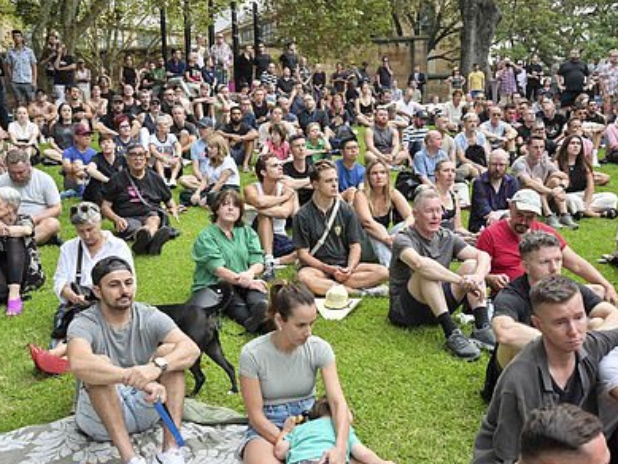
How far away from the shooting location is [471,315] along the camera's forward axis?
6608mm

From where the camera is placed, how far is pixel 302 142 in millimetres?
9873

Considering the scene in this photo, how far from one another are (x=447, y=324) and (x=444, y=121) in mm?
7456

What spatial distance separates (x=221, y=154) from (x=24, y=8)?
13089 mm

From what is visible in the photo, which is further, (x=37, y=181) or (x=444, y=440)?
(x=37, y=181)

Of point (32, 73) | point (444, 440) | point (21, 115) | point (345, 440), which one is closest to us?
point (345, 440)

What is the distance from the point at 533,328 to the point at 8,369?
3.97m

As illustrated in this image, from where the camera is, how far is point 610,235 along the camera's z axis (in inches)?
377

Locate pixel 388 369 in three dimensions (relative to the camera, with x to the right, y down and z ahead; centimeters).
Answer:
(61, 106, 580)

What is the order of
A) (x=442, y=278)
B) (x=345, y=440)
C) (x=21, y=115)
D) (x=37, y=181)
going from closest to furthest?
(x=345, y=440)
(x=442, y=278)
(x=37, y=181)
(x=21, y=115)

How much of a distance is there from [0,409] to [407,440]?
9.21ft

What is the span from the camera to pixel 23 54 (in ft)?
51.8

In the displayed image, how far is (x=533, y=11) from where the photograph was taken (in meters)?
33.6

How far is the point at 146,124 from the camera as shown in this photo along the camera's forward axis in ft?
45.8

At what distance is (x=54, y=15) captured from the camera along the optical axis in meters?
20.9

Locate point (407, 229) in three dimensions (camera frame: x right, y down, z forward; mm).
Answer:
(871, -21, 6665)

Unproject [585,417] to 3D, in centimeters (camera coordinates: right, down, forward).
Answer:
(95, 63, 256)

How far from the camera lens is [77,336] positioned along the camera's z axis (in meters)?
4.32

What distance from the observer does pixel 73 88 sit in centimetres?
1575

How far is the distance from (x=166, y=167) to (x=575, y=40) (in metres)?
33.3

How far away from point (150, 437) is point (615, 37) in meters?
40.9

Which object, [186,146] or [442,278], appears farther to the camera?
[186,146]

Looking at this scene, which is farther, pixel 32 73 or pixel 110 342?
pixel 32 73
